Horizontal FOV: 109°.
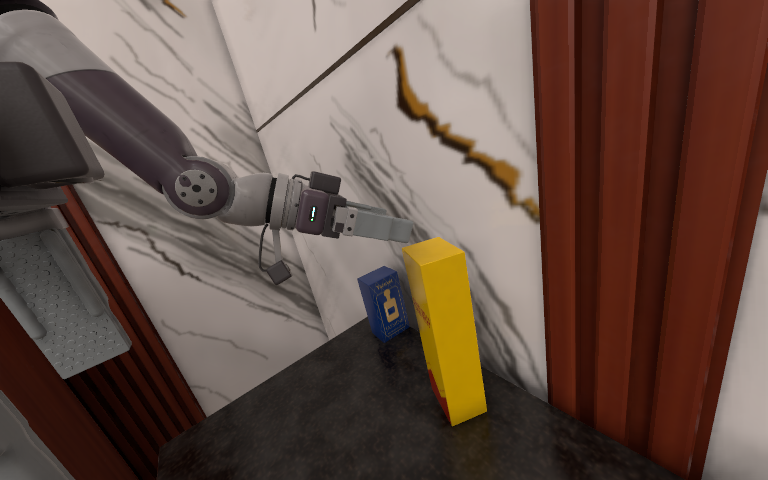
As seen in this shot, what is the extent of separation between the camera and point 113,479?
86.8 centimetres

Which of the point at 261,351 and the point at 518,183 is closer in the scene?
the point at 518,183

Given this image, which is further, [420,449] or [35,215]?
[420,449]

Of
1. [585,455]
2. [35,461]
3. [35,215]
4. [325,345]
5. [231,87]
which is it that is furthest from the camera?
[231,87]

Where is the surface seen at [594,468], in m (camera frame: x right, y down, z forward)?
(0.251, 0.273, 0.327)

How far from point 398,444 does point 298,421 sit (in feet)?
0.61

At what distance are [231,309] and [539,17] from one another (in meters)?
1.28

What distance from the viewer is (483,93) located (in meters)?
0.34

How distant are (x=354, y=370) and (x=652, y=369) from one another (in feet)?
1.51

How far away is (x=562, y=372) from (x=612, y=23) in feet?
1.30

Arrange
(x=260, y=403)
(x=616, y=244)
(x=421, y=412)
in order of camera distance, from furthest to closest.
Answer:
(x=260, y=403)
(x=421, y=412)
(x=616, y=244)

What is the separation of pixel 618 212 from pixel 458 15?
29.0 centimetres

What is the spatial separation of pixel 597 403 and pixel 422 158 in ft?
1.39

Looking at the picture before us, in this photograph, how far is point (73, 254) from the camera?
142mm

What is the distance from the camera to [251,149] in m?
1.11

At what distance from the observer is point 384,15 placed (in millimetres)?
418

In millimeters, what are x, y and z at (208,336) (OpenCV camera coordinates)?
(-706, 388, 1101)

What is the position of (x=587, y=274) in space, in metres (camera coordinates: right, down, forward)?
(0.238, 0.040, 0.321)

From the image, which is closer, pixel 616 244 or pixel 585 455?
pixel 616 244

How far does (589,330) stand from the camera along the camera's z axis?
0.34 metres

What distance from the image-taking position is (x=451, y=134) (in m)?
0.40

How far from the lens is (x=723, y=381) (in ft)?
0.87

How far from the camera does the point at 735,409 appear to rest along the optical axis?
0.27m
